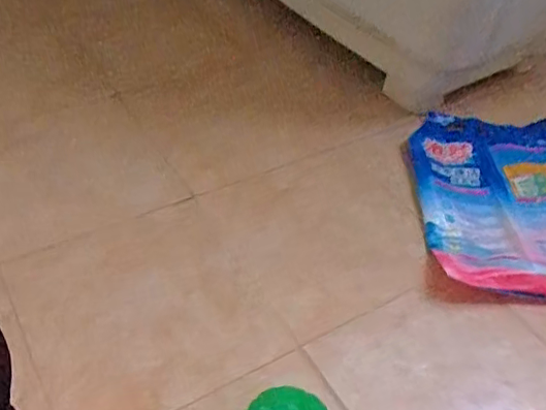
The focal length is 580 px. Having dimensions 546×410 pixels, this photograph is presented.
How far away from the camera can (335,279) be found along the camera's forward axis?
2.749ft

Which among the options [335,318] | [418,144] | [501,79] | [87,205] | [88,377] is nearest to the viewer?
[88,377]

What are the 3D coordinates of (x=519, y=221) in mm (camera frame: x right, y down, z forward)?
(395, 27, 953)

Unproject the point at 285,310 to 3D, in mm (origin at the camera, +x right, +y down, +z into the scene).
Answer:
(16, 144, 791)

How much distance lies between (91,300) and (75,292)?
24 millimetres

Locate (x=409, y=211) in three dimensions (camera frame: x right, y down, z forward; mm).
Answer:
(216, 10, 936)

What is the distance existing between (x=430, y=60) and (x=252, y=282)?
54.0 centimetres

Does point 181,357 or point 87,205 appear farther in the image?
point 87,205

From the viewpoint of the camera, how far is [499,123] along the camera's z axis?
1.151 metres

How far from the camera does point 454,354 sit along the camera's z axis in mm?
755

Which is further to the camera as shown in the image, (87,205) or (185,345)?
(87,205)

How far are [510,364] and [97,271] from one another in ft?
1.848

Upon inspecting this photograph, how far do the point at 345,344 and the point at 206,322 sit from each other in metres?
0.183

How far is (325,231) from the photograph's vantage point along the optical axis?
3.028 ft

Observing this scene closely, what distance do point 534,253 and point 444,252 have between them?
144 millimetres

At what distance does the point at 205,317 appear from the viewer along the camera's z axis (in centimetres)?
77.3

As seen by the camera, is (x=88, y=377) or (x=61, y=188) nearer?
(x=88, y=377)

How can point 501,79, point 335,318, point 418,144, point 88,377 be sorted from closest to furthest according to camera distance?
point 88,377, point 335,318, point 418,144, point 501,79

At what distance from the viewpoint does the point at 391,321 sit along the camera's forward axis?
779mm

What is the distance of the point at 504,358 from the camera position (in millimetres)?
757

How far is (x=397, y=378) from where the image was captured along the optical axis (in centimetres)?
72.1

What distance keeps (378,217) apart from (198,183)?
0.291m

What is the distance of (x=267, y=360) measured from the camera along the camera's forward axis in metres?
0.720
